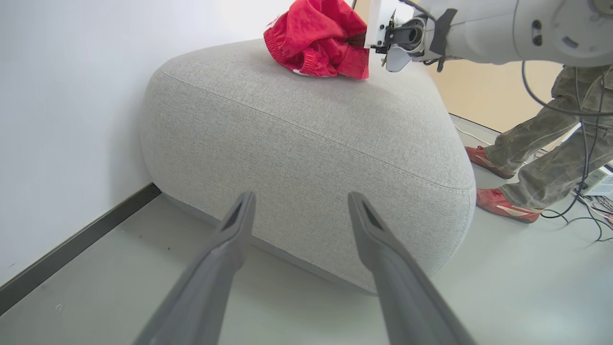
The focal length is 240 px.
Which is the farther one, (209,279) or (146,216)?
(146,216)

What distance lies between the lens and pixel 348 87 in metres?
0.385

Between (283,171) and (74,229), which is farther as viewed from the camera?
(74,229)

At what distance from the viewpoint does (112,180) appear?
17.74 inches

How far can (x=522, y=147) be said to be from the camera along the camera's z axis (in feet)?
3.347

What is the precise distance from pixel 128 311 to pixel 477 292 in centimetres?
77.4

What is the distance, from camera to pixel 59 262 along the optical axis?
394 millimetres

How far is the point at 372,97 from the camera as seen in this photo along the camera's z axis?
1.240 ft

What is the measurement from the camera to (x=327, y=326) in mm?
445

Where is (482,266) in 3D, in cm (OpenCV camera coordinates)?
(50.4, 28.9, 66.0)

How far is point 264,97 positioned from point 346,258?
273 millimetres

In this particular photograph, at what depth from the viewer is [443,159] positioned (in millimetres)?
313

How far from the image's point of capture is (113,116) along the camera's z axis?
0.397 m

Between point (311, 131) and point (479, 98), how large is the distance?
70.57 inches

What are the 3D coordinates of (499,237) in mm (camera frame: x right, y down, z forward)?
(654, 243, 778)

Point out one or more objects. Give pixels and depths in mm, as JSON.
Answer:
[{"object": "white wall", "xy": [62, 95], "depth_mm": 312}]

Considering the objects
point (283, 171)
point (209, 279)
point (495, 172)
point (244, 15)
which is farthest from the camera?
point (495, 172)

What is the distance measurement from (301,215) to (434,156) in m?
0.200
